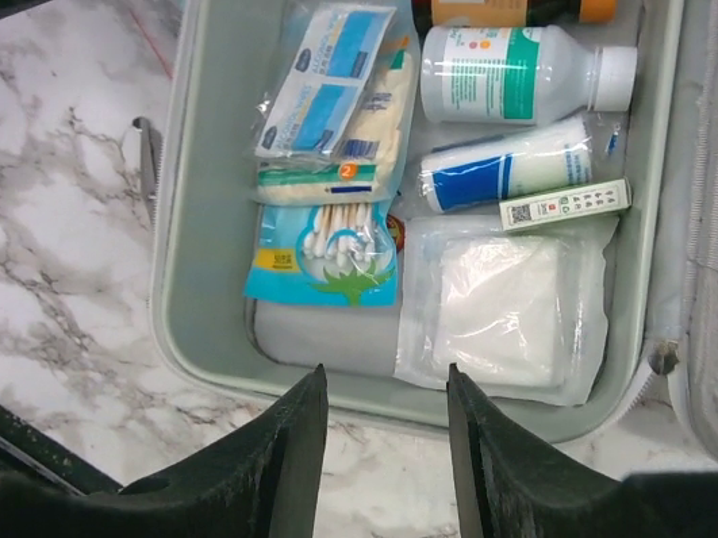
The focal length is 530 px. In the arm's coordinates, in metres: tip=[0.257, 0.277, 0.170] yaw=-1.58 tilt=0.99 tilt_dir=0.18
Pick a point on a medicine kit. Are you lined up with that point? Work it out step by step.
Medicine kit: pixel (546, 287)
Spot straight below the gripper: (470, 376)
Error right in the picture ~ 0.044 m
Error up in the picture ~ 0.044 m
Picture right, in the arm's axes = (cos(yaw), sin(yaw)) = (cos(-1.58), sin(-1.58)) = (-0.009, -1.000)
Picture up, in the arm's axes = (-sin(yaw), cos(yaw)) = (1.000, -0.009)
Move = error right * picture right + error up * picture up = 0.044 * (-0.009, -1.000) + 0.044 * (1.000, -0.009) = (0.044, -0.044) m
Goal = tip + move = (0.257, 0.277) + (0.044, -0.044) = (0.301, 0.233) m
Length of the move = sqrt(0.044**2 + (-0.044)**2) = 0.062 m
Lined up (within 0.02 m)? 0.062 >= 0.02, so no
